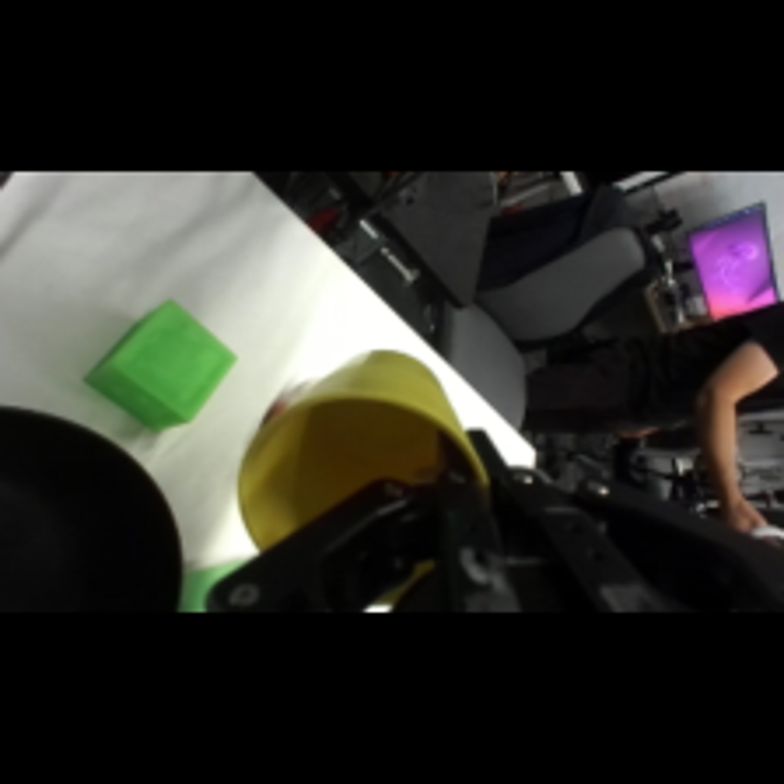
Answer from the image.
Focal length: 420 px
(1) Judging by the image, how wide do you think the green cube is?
Solution: 7.4 centimeters
(2) Not the pixel distance, the real one: how far is the green cube near (162, 365) from the black bowl near (71, 516)?
Solution: 9.7 centimeters
(3) Compare the black bowl with the yellow cup: which one is closer to the camera?
Solution: The yellow cup
(4) Depth estimate for the green cube, please.
Solution: 24.8 centimeters
